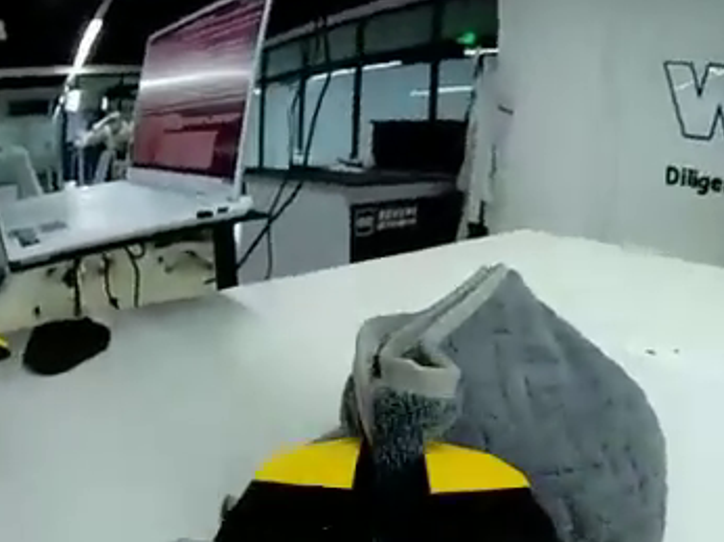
Work out whether the surface at x=147, y=444 or the surface at x=607, y=151 is the more distant one.

The surface at x=607, y=151

How distant is the surface at x=595, y=185 from the surface at x=28, y=120 in meters?

6.11 meters

What's the depth to the surface at x=28, y=120 in meters?

4.19 meters

Give me the depth of the surface at x=595, y=185. (in meters)

2.31 meters

From the camera, how far is the surface at x=666, y=287 in meters?

0.63 meters

Is the surface at x=536, y=32 nearer the camera than the surface at x=415, y=59, or is it the reverse?

The surface at x=536, y=32

Give an estimate of the distance between the surface at x=147, y=444 and the surface at x=666, y=287. (in meters)

0.76 meters

